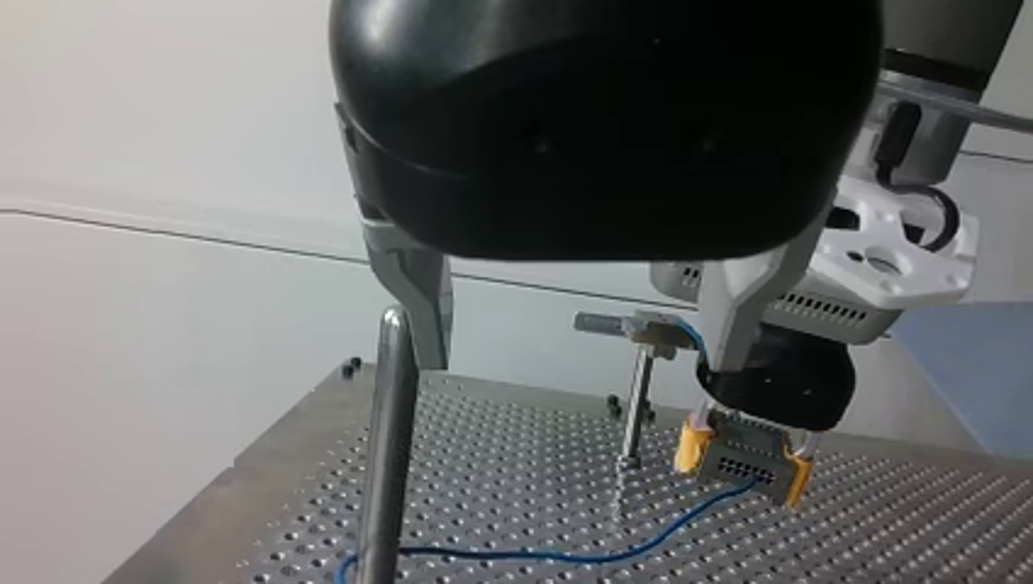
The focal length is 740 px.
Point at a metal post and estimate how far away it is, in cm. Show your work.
Location: (395, 390)
Edges: (370, 444), (409, 448)
Size in pixels = √((409 - 370)² + (448 - 444)²) = 39 px
Actual size ≈ 1.1 cm
Distance from the camera = focal length · actual size / size in pixels = 740 · 1.1 / 39 = 20.9 cm
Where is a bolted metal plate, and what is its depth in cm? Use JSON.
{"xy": [517, 485], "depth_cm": 47.9}
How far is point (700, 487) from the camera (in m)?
0.521
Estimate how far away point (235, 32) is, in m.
1.120
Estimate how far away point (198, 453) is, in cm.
122.7
